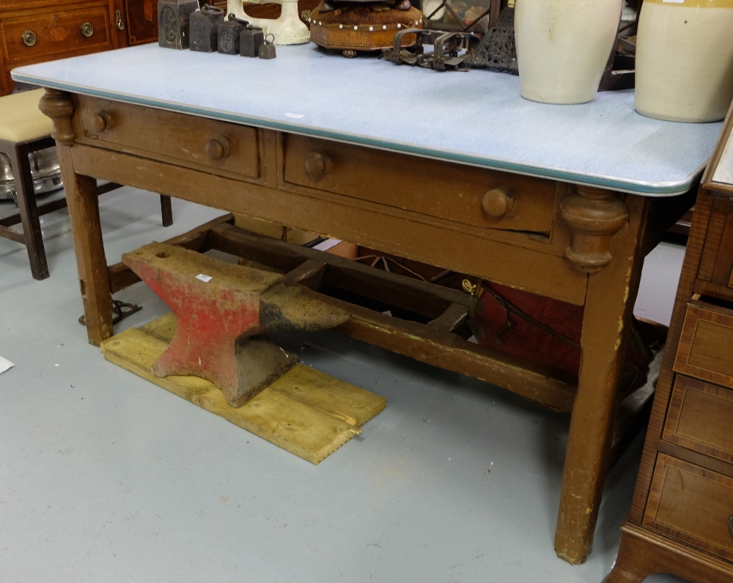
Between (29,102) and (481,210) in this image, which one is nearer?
(481,210)

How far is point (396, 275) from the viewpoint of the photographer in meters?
2.29

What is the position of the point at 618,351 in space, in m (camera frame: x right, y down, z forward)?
(0.47, 0.11, 1.34)

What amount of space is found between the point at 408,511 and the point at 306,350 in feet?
2.61

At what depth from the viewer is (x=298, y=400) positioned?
2.02 m

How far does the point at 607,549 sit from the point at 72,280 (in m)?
2.13

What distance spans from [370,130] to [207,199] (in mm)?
612

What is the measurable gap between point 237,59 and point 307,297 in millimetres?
705

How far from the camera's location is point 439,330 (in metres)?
1.94

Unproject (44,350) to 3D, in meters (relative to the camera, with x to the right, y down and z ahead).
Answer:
(-1.04, 0.19, 2.31)

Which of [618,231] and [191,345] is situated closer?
[618,231]

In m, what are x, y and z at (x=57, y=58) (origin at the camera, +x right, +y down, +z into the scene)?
(-1.55, -1.17, 3.60)

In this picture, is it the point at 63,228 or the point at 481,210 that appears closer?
the point at 481,210

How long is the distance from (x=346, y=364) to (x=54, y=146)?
5.77ft

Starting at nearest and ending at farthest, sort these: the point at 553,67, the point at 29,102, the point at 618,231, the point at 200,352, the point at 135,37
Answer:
the point at 618,231 < the point at 553,67 < the point at 200,352 < the point at 29,102 < the point at 135,37

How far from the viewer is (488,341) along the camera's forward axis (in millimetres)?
2162

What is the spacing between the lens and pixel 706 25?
129 cm

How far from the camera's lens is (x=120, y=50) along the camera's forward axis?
218 cm

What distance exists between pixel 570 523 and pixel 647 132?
817 mm

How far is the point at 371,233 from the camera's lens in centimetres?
153

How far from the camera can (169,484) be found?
1.75 m

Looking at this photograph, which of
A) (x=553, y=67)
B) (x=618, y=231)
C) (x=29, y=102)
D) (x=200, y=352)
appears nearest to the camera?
(x=618, y=231)

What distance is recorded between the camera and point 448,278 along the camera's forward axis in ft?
8.41
